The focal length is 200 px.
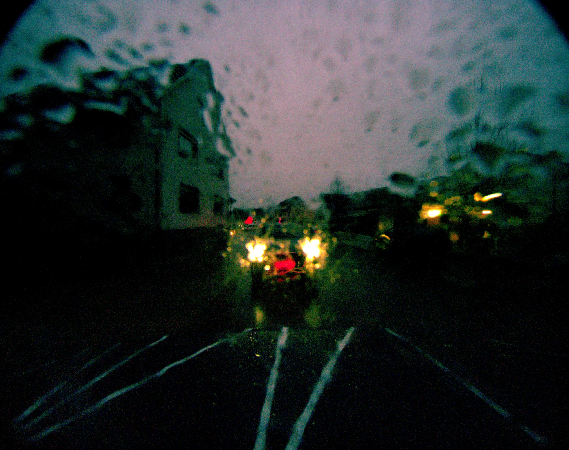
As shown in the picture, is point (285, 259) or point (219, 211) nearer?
point (285, 259)

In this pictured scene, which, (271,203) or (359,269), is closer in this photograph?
(359,269)

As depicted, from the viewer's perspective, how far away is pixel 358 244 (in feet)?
53.7

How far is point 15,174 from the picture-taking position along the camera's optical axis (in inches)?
350

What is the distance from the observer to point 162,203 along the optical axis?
8.39m

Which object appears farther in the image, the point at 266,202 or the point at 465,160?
the point at 266,202

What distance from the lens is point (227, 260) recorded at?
31.1ft

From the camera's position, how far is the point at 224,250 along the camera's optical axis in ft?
41.6

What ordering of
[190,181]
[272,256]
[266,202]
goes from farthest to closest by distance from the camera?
[266,202] > [190,181] > [272,256]

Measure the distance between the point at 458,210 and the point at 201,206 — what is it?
17076mm

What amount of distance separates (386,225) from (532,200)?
46.9ft

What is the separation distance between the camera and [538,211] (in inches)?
731

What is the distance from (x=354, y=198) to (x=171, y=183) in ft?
180

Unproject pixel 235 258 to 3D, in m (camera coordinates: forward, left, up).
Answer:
(10.15, 2.54, -1.57)

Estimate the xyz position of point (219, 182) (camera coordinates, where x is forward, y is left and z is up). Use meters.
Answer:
(14.50, 4.79, 3.24)

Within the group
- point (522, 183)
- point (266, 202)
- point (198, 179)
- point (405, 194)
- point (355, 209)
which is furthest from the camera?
point (355, 209)

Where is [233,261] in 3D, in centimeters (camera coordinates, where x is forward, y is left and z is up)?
(942, 246, -160)

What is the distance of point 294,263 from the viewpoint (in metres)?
5.14

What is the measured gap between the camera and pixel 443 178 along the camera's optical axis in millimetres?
41877

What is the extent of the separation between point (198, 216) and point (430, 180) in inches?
1953

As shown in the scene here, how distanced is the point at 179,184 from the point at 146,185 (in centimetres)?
148

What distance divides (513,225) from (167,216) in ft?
99.3

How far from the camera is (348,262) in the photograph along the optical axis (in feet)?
28.6
